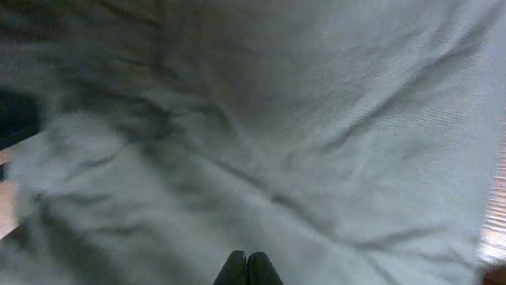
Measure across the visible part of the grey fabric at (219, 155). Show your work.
True size ≈ 28.4 cm
Endpoints: (15, 155), (497, 155)
Apparent size = 497 - 15 = 482 px
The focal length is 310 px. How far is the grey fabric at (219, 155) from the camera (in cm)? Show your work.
Distance = focal length × true size / apparent size = 310 × 28.4 / 482 = 18.3 cm
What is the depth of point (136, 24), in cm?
19.4
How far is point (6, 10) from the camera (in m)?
0.220
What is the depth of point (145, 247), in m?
0.183
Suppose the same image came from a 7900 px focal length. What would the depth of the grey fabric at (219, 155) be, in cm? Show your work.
Distance = focal length × true size / apparent size = 7900 × 28.4 / 482 = 465.5 cm
